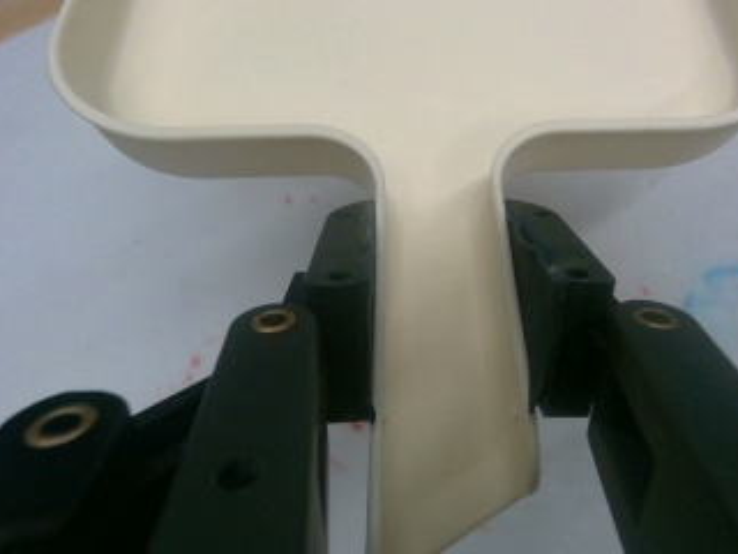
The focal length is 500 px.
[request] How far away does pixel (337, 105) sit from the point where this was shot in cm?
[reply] 12.1
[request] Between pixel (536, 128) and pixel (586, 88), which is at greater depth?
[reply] pixel (586, 88)
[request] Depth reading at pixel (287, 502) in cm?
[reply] 4.4
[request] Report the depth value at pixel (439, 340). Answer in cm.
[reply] 9.9
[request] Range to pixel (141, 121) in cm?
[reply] 12.3
